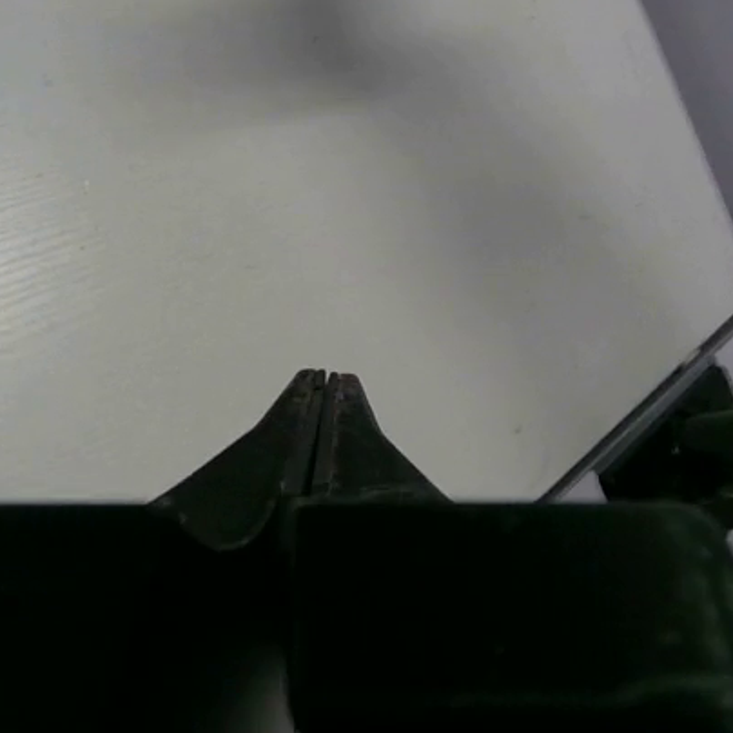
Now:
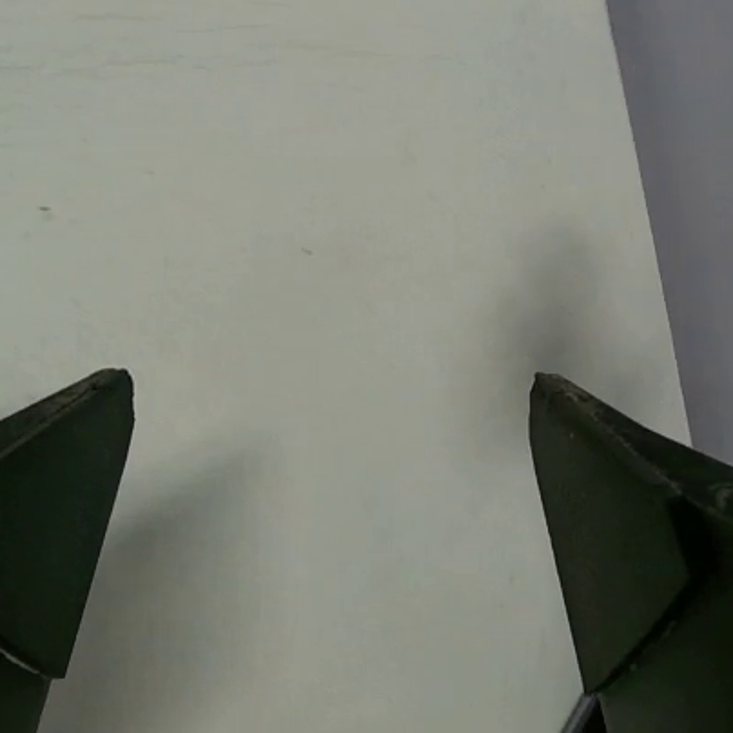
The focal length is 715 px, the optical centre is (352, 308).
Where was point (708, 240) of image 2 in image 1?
[723, 67]
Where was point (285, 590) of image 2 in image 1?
[318, 247]
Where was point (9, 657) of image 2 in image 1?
on the gripper
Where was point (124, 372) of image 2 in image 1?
on the gripper
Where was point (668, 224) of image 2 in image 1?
[685, 63]
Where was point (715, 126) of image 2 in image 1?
out of view
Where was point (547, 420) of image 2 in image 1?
on the gripper
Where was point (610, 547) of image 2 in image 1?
on the gripper
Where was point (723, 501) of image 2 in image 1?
on the gripper
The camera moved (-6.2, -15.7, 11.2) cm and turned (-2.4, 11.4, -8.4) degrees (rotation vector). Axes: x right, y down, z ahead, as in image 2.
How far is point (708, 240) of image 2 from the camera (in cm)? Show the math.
Match in image 1: (723, 67)
Lens distortion: small
With the camera's turn undone = (723, 67) rotated by (2.4, -11.4, 8.4) degrees = (591, 98)
Parallax in y = 98 - 240 = -142 px
Pixels from centre = 98 - 308 = -210 px
Depth = (focal length · move down - pixels from centre · move ahead) / parallax = (715 · (-15.7) - (-210) · 11.2) / (-142) = (-11225.5 - (-2352)) / (-142) = -8873.5 / (-142) = 62.5 cm
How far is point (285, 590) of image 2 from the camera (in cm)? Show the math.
Match in image 1: (318, 247)
Lens distortion: small
With the camera's turn undone = (318, 247) rotated by (2.4, -11.4, 8.4) degrees = (184, 199)
Parallax in y = 199 - 590 = -391 px
Pixels from centre = 199 - 308 = -109 px
Depth = (focal length · move down - pixels from centre · move ahead) / parallax = (715 · (-15.7) - (-109) · 11.2) / (-391) = (-11225.5 - (-1220.8)) / (-391) = -10004.7 / (-391) = 25.6 cm
